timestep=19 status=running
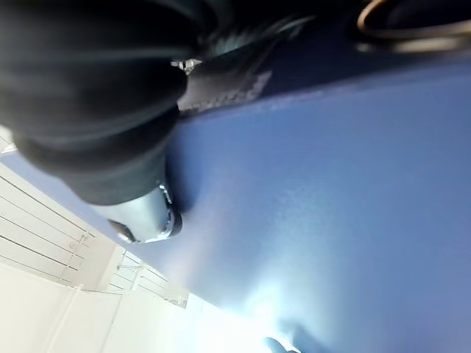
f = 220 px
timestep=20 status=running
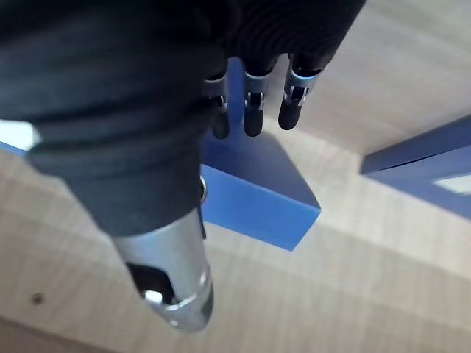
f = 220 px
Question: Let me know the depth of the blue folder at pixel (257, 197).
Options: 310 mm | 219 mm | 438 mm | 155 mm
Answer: 155 mm

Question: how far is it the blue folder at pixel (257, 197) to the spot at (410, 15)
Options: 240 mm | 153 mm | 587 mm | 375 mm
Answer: 153 mm

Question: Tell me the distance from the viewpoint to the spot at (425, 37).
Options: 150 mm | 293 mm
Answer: 150 mm

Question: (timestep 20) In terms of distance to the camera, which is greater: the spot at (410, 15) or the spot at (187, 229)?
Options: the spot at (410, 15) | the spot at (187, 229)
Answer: the spot at (410, 15)

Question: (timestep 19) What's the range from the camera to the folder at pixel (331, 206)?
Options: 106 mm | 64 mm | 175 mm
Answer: 64 mm

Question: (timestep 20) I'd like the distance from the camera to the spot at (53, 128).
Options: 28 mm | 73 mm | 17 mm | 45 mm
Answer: 45 mm

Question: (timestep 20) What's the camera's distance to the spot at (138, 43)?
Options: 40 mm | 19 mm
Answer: 40 mm

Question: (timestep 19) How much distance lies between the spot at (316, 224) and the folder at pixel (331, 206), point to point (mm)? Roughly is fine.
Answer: 10 mm.

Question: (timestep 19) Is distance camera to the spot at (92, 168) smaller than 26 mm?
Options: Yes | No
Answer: No

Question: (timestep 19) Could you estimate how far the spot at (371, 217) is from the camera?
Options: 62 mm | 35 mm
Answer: 62 mm

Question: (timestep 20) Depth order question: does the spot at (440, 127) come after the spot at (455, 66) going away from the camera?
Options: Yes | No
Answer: Yes

